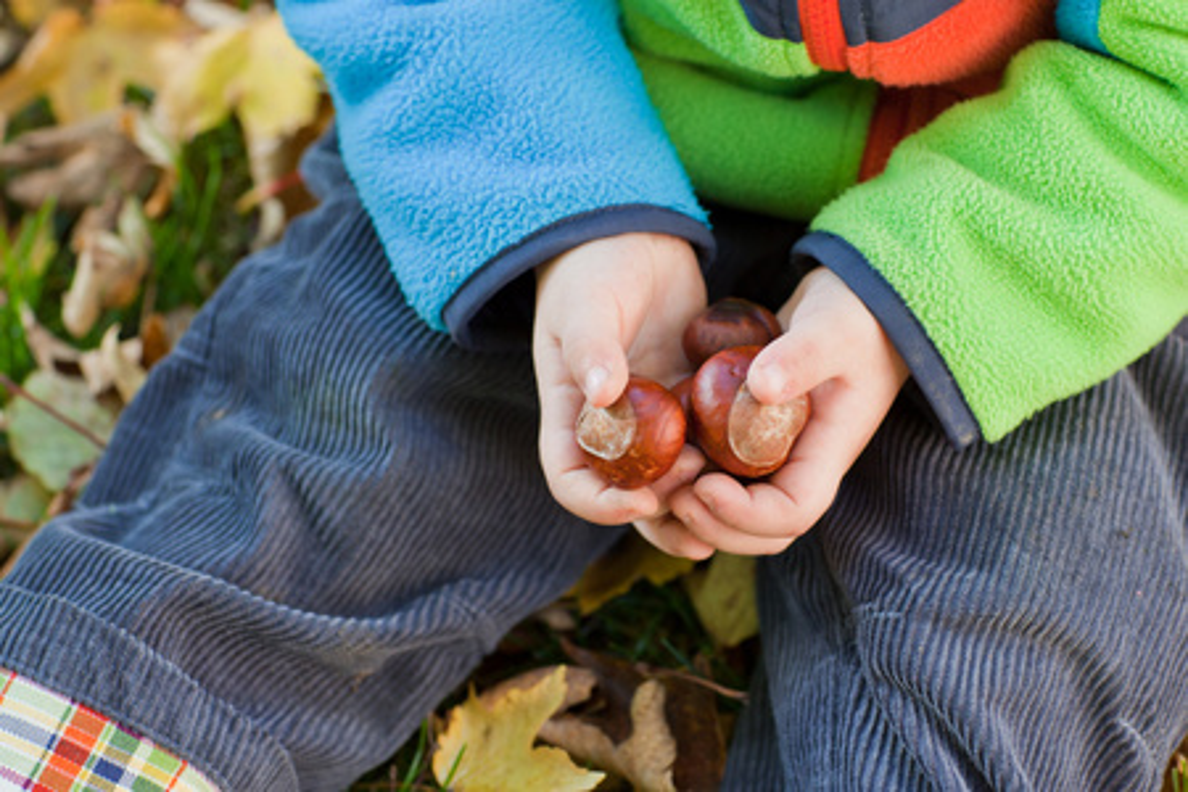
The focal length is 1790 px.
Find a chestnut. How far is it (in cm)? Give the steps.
Pixel: (743, 418)
Opposite edges: (708, 360), (774, 471)
Size in the image = sqrt((774 - 708)^2 + (471 - 360)^2) = 129 px
True size: about 3.8 cm
Distance = focal length * true size / size in the image = 1790 * 3.8 / 129 = 52.7 cm
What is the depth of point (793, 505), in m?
0.54
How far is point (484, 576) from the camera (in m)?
0.63
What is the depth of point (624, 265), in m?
0.58
